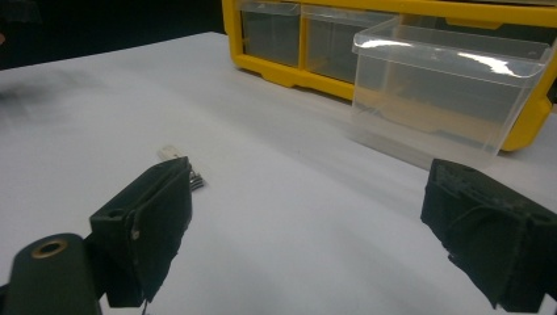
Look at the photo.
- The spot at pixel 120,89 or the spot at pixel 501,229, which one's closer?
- the spot at pixel 501,229
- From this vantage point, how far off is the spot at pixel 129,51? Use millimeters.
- 566 millimeters
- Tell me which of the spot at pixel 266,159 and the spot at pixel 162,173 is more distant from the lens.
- the spot at pixel 266,159
